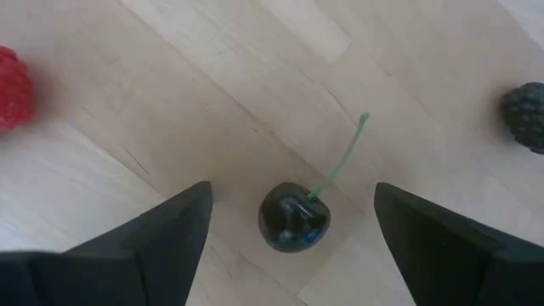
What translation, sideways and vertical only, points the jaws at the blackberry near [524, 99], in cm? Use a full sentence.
The horizontal and vertical correction to target the blackberry near [524, 99] is 8.4cm to the right and 3.8cm up.
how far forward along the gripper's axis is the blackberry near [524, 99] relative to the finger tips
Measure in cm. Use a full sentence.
In the pointing direction, the distance still to close between the jaws and the blackberry near [524, 99] is 1.0cm.
